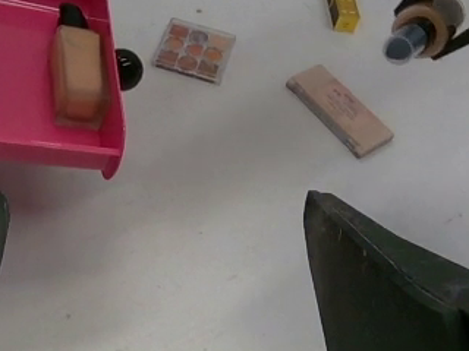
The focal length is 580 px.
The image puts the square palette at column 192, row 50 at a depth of 58 cm.
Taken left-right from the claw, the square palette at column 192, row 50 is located 2 cm to the right.
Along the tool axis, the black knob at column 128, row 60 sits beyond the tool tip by 22 cm.
